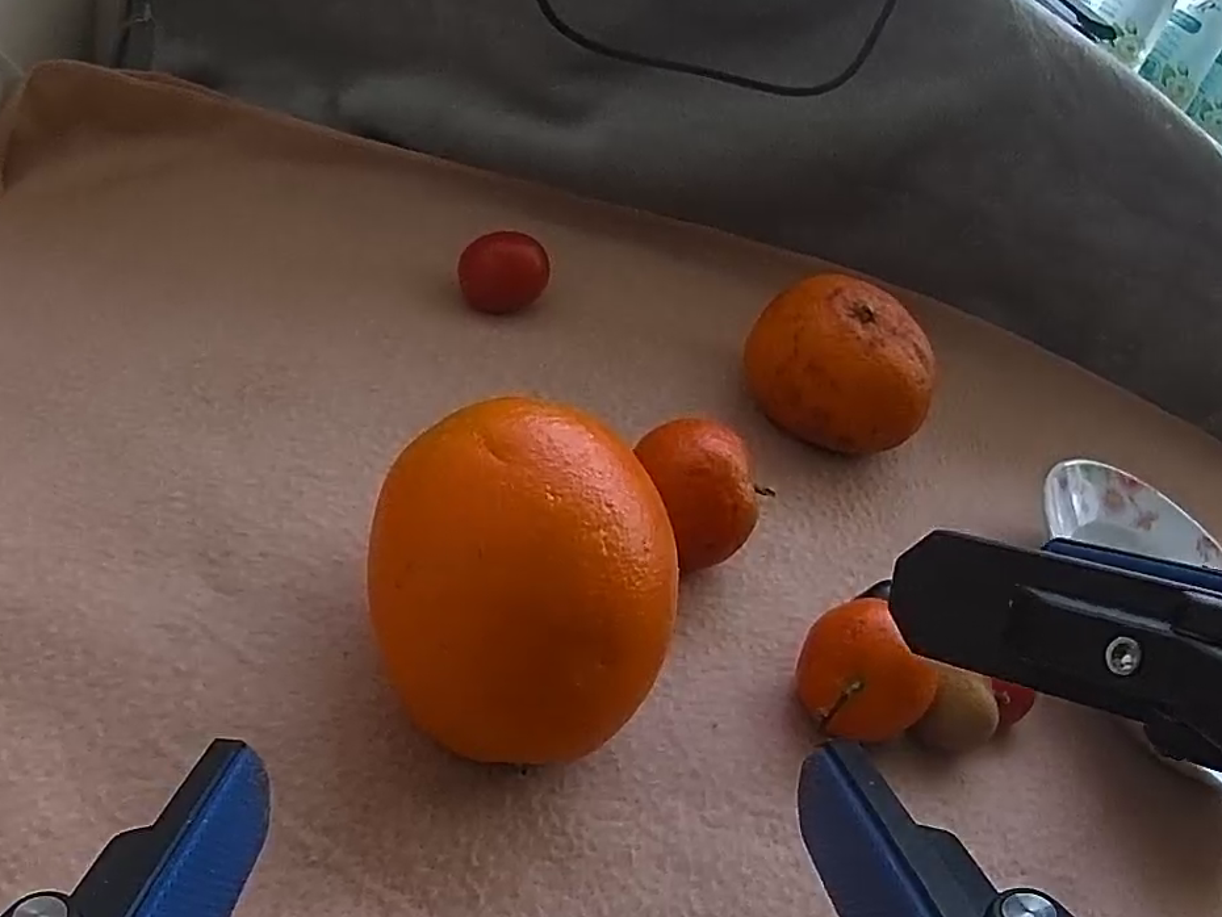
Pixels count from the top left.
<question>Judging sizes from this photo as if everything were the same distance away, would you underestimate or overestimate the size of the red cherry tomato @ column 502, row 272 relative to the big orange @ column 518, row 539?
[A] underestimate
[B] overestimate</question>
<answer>A</answer>
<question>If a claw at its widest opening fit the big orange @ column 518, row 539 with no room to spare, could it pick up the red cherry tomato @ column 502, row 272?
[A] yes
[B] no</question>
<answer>A</answer>
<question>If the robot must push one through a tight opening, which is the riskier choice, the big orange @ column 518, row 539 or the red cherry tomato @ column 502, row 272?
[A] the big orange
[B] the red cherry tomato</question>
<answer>A</answer>
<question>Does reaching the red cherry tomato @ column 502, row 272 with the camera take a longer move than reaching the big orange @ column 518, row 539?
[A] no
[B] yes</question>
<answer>B</answer>
